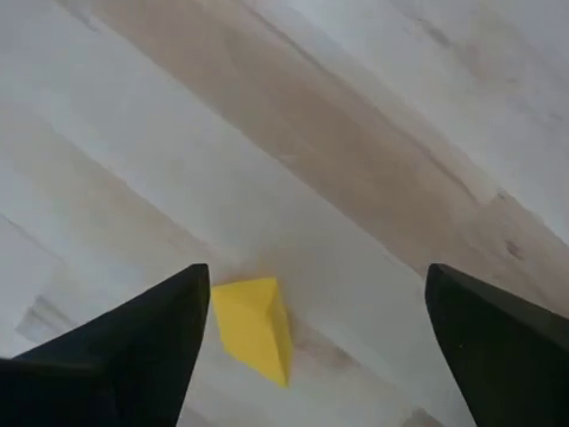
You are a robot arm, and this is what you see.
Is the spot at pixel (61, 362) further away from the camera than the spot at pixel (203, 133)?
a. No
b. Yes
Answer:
a
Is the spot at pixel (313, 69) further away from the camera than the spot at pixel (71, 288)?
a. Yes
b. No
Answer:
b
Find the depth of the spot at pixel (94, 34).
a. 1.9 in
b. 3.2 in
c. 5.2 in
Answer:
c
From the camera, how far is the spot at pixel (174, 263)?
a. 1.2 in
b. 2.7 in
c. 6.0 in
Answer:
c
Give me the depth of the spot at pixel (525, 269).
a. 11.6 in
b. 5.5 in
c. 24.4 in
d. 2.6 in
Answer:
b
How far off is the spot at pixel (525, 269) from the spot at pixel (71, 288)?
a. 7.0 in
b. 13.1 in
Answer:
a
